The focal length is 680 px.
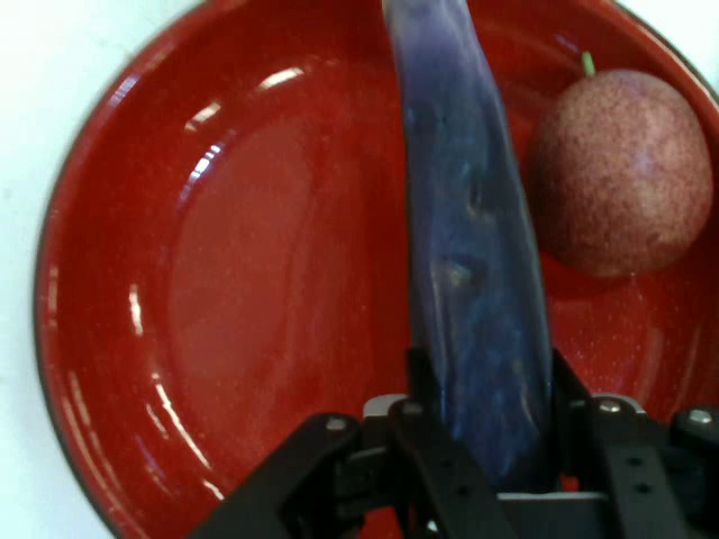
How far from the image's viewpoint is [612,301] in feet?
0.80

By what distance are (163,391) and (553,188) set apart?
0.15m

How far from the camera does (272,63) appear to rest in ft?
0.89

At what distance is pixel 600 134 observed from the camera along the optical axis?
206mm

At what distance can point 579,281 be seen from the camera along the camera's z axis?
24.7cm

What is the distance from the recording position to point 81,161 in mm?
242

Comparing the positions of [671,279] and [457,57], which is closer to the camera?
[457,57]

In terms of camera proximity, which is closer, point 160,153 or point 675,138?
point 675,138

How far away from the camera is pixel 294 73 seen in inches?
10.76

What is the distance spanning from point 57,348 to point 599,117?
191mm

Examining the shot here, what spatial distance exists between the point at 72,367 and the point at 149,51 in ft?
0.38

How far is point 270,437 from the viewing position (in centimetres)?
24.3

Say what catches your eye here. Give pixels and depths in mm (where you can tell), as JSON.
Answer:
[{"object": "red plate", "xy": [136, 293], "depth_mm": 256}, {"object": "eggplant", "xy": [478, 326]}, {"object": "round pink fruit", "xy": [616, 172], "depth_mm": 201}]

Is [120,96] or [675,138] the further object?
[120,96]

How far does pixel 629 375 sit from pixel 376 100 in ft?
0.46

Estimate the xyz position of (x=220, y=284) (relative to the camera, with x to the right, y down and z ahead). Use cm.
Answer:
(-5.3, 0.6, 25.9)

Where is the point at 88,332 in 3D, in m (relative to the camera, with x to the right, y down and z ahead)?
(-0.096, 0.023, 0.241)

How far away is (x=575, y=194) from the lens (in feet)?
0.68
